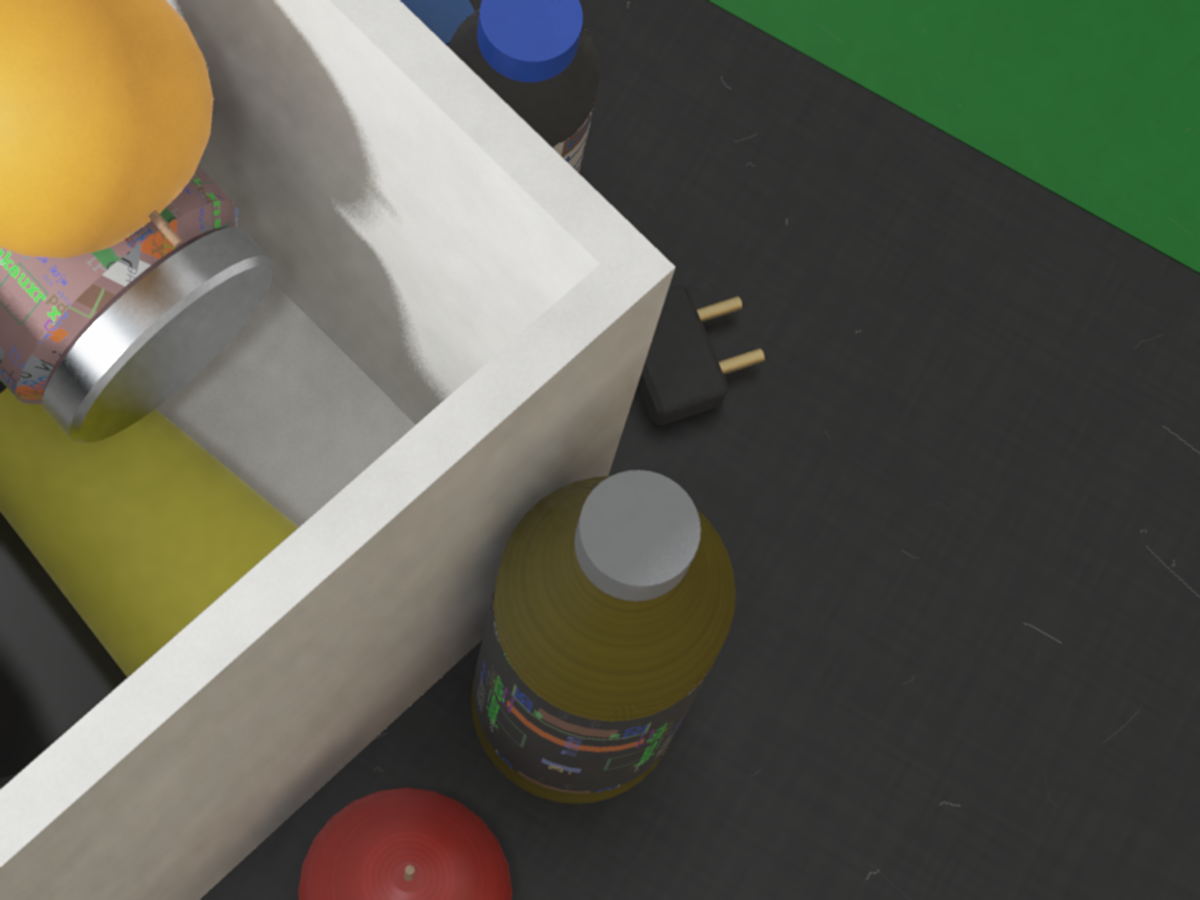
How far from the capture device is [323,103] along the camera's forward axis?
2.363ft

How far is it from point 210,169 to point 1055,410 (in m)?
0.281

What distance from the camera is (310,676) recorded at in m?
0.688

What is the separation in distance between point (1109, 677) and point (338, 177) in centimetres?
29.4

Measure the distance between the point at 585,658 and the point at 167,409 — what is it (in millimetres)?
210

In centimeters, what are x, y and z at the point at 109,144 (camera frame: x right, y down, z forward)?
(-11.8, -7.4, 66.2)

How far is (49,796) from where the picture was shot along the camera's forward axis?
0.595 m

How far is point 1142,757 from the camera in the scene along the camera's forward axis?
85.3 centimetres

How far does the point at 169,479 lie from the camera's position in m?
0.778

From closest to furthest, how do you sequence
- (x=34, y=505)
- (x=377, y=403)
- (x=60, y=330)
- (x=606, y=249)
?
(x=606, y=249), (x=60, y=330), (x=34, y=505), (x=377, y=403)

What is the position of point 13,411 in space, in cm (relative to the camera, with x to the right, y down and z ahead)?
(-16.8, -1.1, 78.4)

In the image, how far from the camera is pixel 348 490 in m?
0.625

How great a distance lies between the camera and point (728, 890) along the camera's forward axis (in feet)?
2.711

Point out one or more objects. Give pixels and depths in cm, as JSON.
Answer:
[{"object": "plug", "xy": [687, 360], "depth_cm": 86.6}]

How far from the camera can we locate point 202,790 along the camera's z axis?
2.271ft

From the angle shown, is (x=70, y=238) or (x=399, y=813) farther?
(x=399, y=813)

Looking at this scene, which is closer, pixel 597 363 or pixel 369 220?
pixel 597 363

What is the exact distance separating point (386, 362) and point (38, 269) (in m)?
0.143
